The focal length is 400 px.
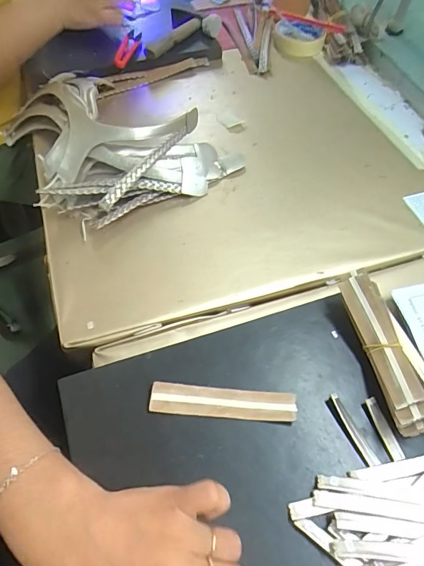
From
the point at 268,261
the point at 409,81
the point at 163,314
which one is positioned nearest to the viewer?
the point at 163,314

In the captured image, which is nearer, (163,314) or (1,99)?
(163,314)

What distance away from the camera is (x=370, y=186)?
514mm

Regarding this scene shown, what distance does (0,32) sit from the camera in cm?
57.6

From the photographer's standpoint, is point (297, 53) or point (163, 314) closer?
point (163, 314)

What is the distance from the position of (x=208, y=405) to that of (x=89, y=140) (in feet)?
1.086

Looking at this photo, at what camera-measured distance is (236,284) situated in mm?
439

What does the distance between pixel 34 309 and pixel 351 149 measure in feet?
3.192

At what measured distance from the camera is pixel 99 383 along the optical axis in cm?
34.7

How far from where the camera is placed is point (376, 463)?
1.045ft

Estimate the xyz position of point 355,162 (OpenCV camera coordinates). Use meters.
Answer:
(0.190, -0.159, 0.535)

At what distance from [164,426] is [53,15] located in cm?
56.1

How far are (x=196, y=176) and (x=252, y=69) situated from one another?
10.85 inches

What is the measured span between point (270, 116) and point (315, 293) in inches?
11.69

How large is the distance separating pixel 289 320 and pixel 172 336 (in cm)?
11.7

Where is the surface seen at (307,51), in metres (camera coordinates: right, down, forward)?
(0.164, -0.395, 0.691)

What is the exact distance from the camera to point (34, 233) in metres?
1.168

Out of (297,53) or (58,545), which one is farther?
(297,53)

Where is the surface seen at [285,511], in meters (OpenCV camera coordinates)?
(0.054, 0.169, 0.300)

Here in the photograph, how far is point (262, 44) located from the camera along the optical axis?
2.186 ft

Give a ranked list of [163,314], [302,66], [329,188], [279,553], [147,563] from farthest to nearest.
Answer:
[302,66]
[329,188]
[163,314]
[279,553]
[147,563]

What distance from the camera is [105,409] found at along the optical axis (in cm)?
33.3

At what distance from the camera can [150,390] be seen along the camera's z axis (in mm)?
342
